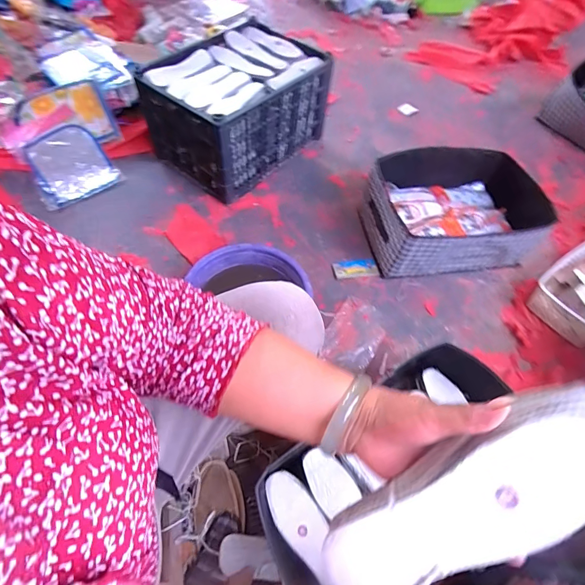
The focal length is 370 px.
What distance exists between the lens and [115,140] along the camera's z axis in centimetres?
126.9

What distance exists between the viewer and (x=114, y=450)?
0.247 m

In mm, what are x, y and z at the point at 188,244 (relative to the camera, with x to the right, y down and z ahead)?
(-306, -143, 1102)

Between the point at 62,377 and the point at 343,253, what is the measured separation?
36.44 inches

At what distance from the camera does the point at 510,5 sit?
1850 mm

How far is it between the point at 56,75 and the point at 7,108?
35.3cm

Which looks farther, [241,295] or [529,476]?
[241,295]

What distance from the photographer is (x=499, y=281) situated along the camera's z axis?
41.72 inches

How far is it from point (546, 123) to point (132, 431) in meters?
1.862

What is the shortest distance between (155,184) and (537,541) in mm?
1242

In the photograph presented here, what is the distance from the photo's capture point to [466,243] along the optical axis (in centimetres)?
91.6

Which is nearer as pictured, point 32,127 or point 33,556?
point 33,556

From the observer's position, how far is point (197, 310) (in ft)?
1.091

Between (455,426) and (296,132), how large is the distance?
115.5cm

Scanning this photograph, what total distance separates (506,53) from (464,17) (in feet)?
1.207

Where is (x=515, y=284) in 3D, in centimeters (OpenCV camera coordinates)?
(63.1, -2.3, 106.0)

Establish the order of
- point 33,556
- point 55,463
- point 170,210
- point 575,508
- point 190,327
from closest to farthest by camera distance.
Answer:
point 33,556
point 55,463
point 575,508
point 190,327
point 170,210

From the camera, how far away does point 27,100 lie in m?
1.230

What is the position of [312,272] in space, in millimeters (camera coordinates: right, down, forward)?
(55, -57, 1040)

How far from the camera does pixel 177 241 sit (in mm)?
1107

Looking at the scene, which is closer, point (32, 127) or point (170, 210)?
point (170, 210)

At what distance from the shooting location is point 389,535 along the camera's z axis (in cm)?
27.1

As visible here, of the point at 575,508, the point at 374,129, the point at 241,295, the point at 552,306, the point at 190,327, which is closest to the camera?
the point at 575,508
